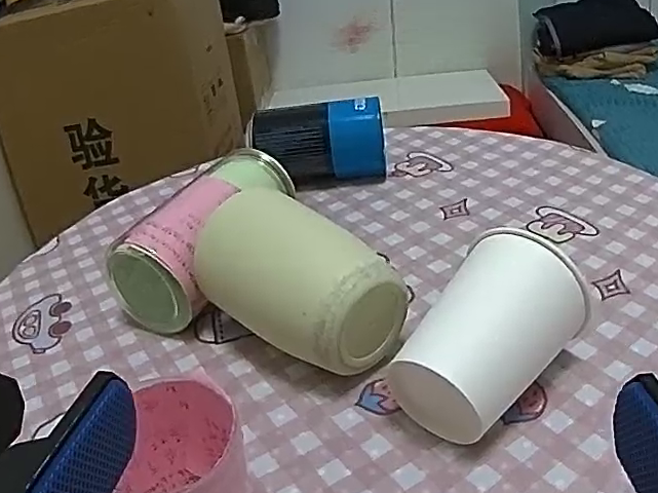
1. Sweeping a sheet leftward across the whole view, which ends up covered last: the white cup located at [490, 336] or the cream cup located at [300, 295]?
the cream cup
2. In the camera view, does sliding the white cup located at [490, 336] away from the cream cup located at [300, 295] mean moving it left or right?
right
